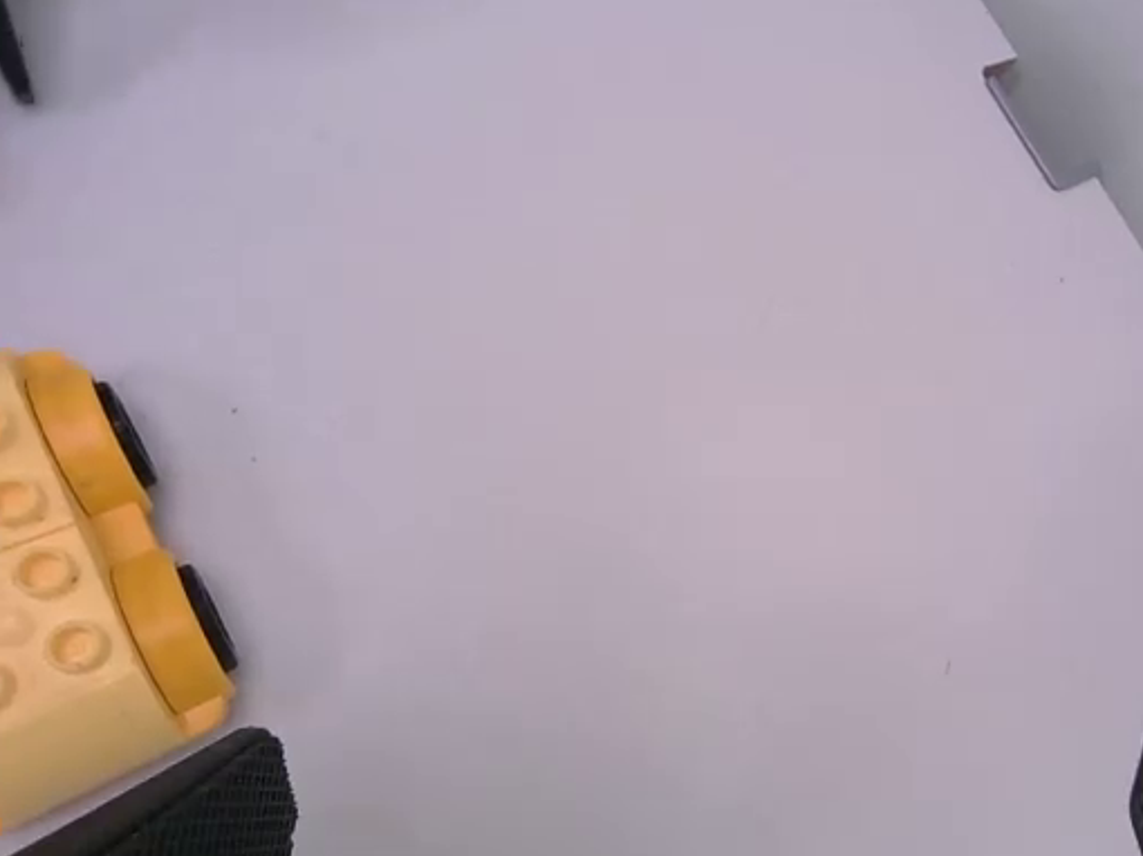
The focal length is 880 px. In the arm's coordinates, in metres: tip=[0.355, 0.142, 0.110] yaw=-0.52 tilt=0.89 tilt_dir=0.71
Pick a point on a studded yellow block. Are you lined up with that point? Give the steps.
Studded yellow block: at (101, 677)
Going straight down, the gripper lands at: (494, 783)
Gap right in the picture ≈ -0.083 m
Gap up in the picture ≈ 0.020 m
Picture right, in the arm's axes = (cos(yaw), sin(yaw)) = (cos(-0.52), sin(-0.52)) = (0.868, -0.497)
Picture up, in the arm's axes = (-sin(yaw), cos(yaw)) = (0.497, 0.868)
Move = gap right × picture right + gap up × picture up = -0.083 × (0.868, -0.497) + 0.020 × (0.497, 0.868) = (-0.062, 0.059) m
Goal = tip + move = (0.355, 0.142) + (-0.062, 0.059) = (0.293, 0.201) m
Distance to move = √((-0.062)² + 0.059²) = 0.086 m
Lined up (within 0.02 m)? 0.086 ≥ 0.02, so no
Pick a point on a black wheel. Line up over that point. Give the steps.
Black wheel: at (200, 599)
Going straight down, the gripper lands at: (494, 783)
Gap right in the picture ≈ -0.071 m
Gap up in the picture ≈ 0.039 m
Picture right, in the arm's axes = (cos(yaw), sin(yaw)) = (cos(-0.52), sin(-0.52)) = (0.868, -0.497)
Picture up, in the arm's axes = (-sin(yaw), cos(yaw)) = (0.497, 0.868)
Move = gap right × picture right + gap up × picture up = -0.071 × (0.868, -0.497) + 0.039 × (0.497, 0.868) = (-0.042, 0.069) m
Goal = tip + move = (0.355, 0.142) + (-0.042, 0.069) = (0.313, 0.211) m
Distance to move = √((-0.042)² + 0.069²) = 0.081 m
Lined up already (within 0.02 m)? 0.081 ≥ 0.02, so no
